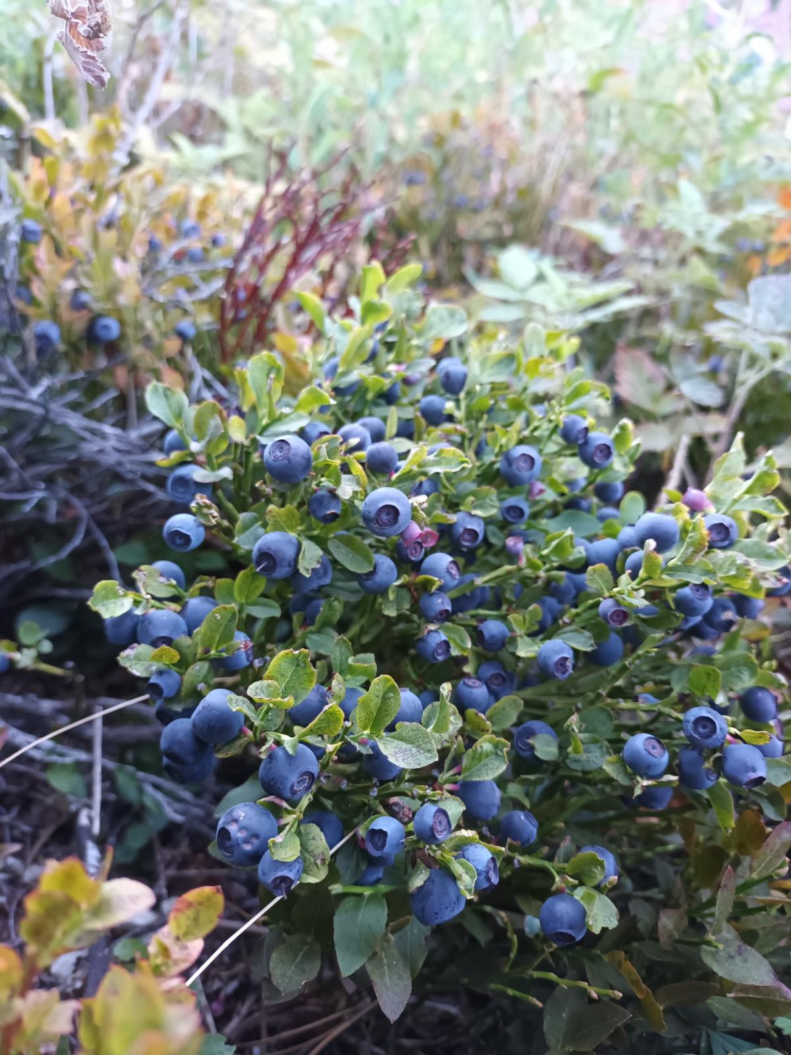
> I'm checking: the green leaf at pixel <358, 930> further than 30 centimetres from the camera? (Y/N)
N
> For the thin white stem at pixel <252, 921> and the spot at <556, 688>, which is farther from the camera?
I think the spot at <556, 688>.
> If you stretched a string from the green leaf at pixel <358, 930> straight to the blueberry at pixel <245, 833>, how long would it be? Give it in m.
Around 0.03 metres, point to point.
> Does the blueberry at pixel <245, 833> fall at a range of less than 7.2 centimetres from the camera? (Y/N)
N
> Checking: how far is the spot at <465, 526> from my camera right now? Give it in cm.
Maybe 17 centimetres.
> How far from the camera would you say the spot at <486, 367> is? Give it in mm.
The camera is 190 millimetres from the spot at <486, 367>.
